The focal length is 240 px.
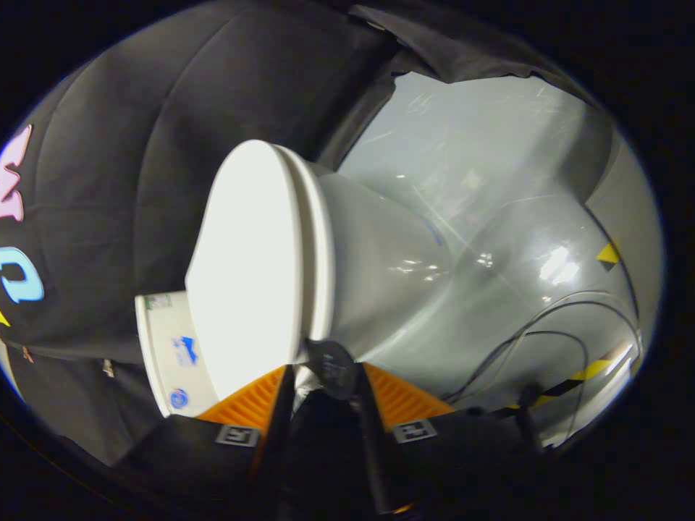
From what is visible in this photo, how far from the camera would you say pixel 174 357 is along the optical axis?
0.365 metres

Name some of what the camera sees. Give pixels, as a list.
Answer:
- toilet (316,268)

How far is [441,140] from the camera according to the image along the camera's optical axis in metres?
0.251

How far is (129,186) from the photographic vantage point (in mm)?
361

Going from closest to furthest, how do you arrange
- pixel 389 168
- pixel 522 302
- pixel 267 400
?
pixel 267 400, pixel 522 302, pixel 389 168

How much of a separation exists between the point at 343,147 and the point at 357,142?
0.171 feet

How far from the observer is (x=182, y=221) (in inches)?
21.11

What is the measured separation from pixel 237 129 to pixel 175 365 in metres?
0.632

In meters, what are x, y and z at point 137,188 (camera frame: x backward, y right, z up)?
(-0.382, -0.500, 0.214)

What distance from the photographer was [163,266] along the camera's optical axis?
1.966 ft

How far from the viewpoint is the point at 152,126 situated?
300mm

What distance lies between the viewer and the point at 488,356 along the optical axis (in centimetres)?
18.9

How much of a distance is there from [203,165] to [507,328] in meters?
0.665

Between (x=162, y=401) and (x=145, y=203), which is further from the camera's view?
(x=145, y=203)

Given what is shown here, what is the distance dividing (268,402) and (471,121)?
1.142 feet

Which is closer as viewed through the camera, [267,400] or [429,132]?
[267,400]

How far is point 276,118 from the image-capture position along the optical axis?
463 millimetres

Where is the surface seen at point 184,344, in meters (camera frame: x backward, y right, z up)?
(-0.395, -0.347, -0.209)
